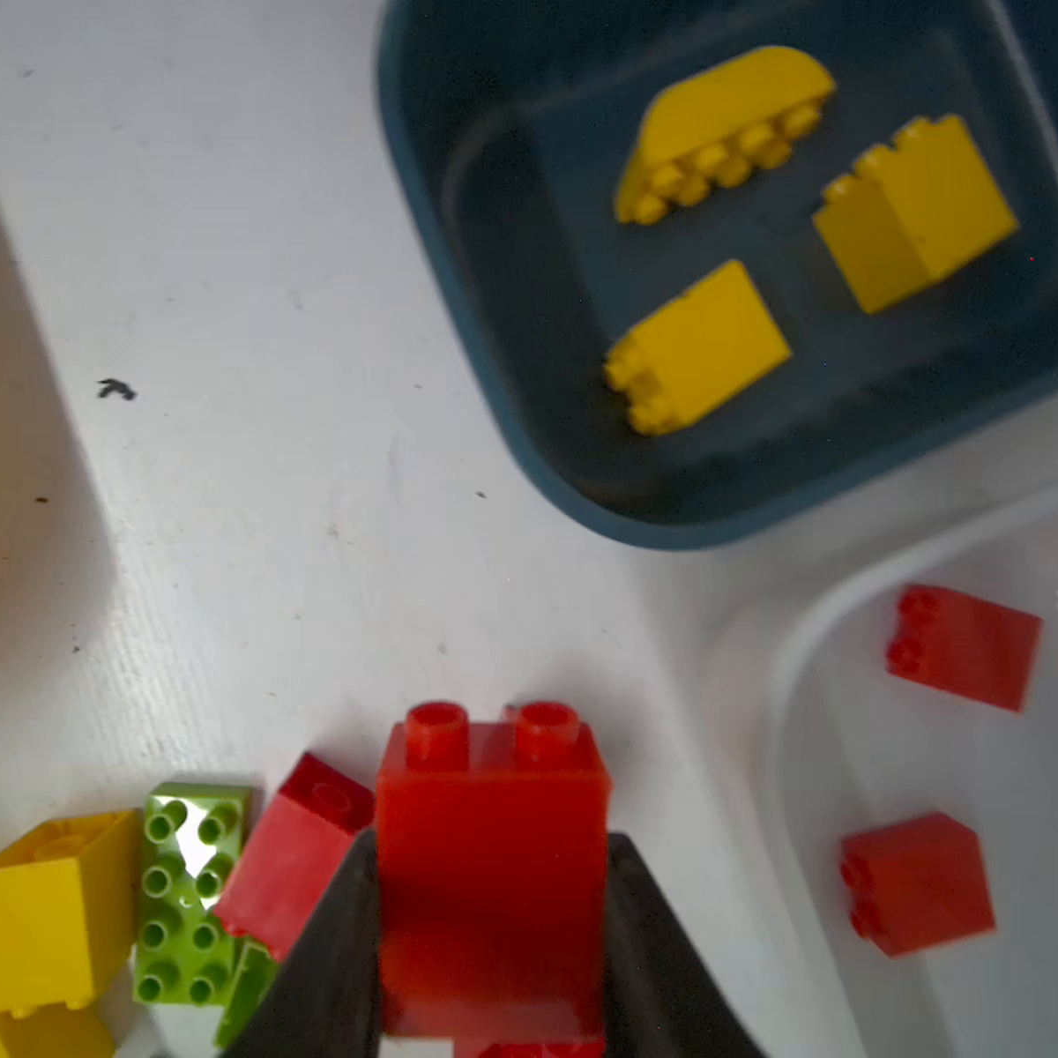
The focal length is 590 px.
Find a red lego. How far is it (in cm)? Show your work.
Location: (488, 795)
Edge pixels: (378, 869), (606, 872)
Apparent span = sqrt((606 - 378)^2 + (872 - 869)^2) = 228 px
Physical span ≈ 3.1 cm
Depth = focal length * physical span / apparent span = 590 * 3.1 / 228 = 8.0 cm
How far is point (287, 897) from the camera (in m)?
0.179
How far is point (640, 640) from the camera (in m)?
0.213
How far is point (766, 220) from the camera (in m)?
0.214
